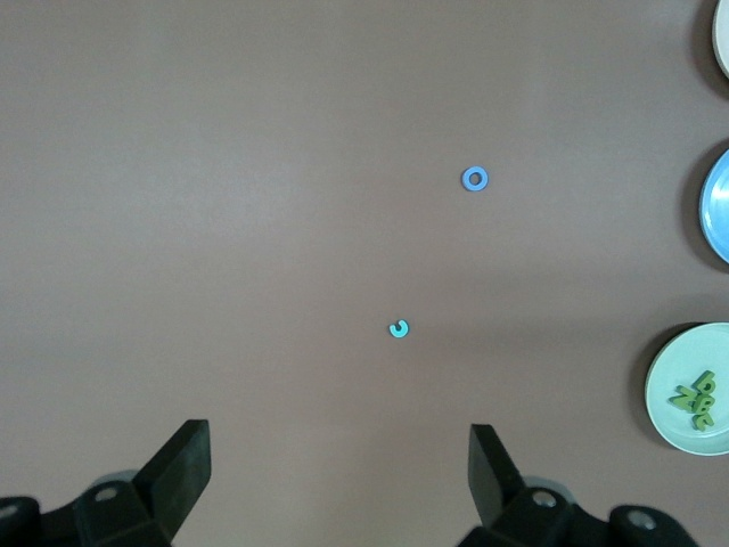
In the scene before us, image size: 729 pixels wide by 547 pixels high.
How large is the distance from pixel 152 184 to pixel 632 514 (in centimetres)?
64.5

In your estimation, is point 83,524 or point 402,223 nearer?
point 83,524

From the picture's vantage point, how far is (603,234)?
0.627 metres

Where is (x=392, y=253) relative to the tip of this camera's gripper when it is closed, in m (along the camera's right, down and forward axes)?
(0.044, -0.097, 0.459)

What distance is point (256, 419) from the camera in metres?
0.645

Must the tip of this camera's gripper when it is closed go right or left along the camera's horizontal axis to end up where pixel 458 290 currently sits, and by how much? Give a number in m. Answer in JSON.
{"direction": "right", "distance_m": 0.139}

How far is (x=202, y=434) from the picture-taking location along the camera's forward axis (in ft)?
0.468

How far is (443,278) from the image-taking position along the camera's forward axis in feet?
2.063

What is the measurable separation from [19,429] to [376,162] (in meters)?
0.643

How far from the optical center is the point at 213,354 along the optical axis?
633mm

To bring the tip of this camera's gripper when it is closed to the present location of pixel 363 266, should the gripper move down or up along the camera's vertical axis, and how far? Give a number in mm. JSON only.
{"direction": "up", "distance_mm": 80}

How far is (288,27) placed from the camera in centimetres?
58.5

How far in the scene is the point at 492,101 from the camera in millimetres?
603

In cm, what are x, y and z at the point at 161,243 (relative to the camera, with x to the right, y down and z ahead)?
(-28.9, -4.9, 61.3)

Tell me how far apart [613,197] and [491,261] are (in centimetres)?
19.5

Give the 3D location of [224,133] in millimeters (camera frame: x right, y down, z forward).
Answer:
(-195, -197, 599)

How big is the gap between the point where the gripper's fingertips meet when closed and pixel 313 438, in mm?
521

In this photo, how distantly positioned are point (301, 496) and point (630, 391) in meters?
0.518

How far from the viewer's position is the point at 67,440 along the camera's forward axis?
0.642 metres

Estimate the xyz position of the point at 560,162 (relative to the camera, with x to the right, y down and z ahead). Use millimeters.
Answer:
(270, -162, 614)

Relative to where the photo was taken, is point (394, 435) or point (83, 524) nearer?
point (83, 524)

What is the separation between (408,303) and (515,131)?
0.923ft

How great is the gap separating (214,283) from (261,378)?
153mm

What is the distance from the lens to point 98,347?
627 mm

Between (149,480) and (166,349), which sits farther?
(166,349)
